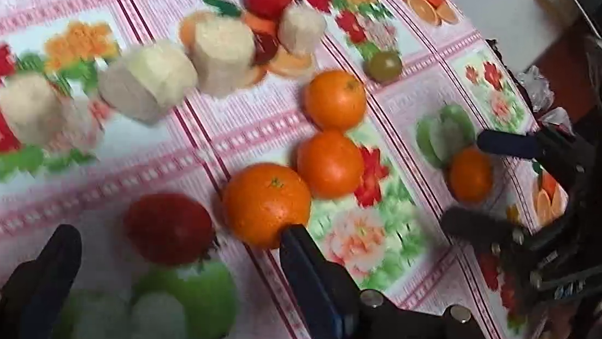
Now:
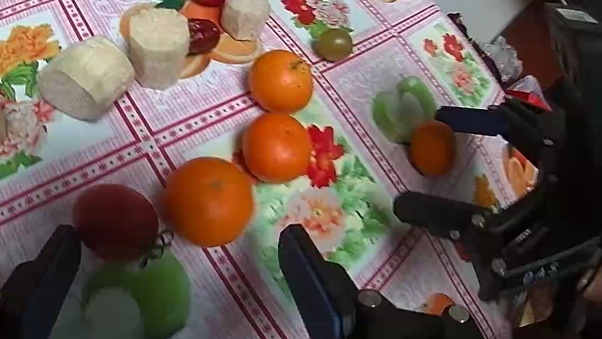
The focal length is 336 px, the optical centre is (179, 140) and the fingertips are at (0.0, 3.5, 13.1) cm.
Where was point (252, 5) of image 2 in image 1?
[308, 21]
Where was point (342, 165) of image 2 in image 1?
[386, 186]
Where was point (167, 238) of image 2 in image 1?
[218, 245]
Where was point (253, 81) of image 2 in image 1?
[309, 98]
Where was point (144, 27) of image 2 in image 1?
[209, 34]
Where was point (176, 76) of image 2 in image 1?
[235, 86]
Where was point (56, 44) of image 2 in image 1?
[114, 43]
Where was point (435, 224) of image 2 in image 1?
[477, 239]
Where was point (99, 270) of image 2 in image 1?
[148, 274]
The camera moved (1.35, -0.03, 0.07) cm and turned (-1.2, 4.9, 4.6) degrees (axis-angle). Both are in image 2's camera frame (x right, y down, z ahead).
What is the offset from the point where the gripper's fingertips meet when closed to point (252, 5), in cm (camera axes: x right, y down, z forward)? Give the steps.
Same point in image 1: (308, 21)
Lens distortion: too large to triangulate
Depth by eye ≈ 18.9 cm
Right of the camera ≈ 4.5 cm
Down from the camera ≈ -8.2 cm
From the fingertips = (right, down, depth) - fingertips = (4.5, -8.2, 18.9) - (0.0, 3.5, 13.1) = (4.5, -11.7, 5.8) cm
If I closed now, would that point be between the fingertips? no
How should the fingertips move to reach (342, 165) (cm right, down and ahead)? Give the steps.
Same point in image 1: (386, 186)
Lens distortion: too large to triangulate
Depth by eye ≈ 17.3 cm
Right of the camera ≈ 9.2 cm
Down from the camera ≈ 1.4 cm
From the fingertips = (right, down, depth) - fingertips = (9.2, 1.4, 17.3) - (0.0, 3.5, 13.1) = (9.2, -2.1, 4.2) cm
If I closed now, would that point be between the fingertips? no
